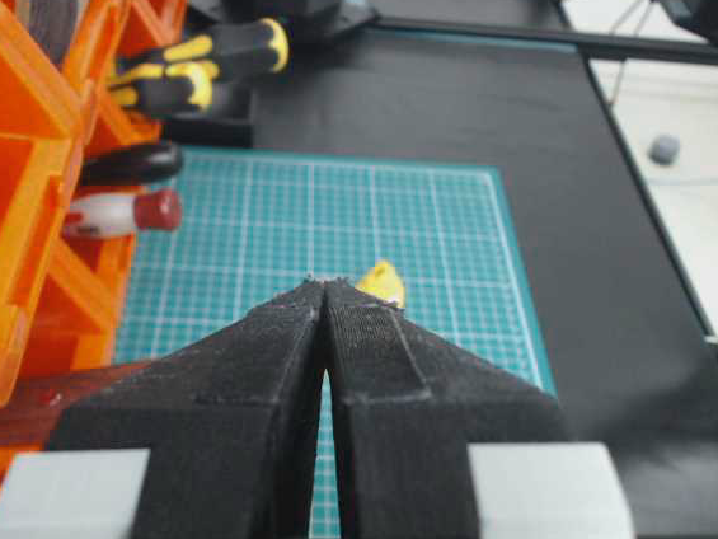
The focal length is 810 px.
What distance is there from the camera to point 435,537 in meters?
0.064

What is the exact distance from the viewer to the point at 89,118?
0.264 metres

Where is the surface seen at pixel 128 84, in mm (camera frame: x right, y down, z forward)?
(-114, -92, 396)

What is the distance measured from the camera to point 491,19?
2.846 ft

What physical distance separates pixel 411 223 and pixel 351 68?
21.4 cm

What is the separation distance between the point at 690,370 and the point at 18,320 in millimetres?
471

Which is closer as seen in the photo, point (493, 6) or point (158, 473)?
point (158, 473)

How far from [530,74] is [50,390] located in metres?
0.639

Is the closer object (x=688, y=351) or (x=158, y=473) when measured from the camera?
(x=158, y=473)

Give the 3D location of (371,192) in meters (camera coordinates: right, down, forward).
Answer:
(0.010, -0.060, 0.635)

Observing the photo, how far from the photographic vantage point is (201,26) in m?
0.768

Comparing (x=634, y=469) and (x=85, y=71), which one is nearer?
(x=85, y=71)

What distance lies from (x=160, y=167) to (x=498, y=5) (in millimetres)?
633

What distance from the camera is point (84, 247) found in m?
0.356

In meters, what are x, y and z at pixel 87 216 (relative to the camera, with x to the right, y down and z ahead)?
(-0.115, -0.022, 0.339)

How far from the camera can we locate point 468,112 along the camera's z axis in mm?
733

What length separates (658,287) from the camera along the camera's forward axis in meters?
0.604

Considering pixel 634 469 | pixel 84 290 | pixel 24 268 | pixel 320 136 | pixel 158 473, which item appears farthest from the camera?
pixel 320 136

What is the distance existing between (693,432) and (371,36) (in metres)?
0.486

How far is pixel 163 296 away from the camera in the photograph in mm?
532

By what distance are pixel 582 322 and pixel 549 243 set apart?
7.9cm

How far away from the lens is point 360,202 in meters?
0.624

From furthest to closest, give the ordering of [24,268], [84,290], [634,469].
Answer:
[634,469] > [84,290] > [24,268]
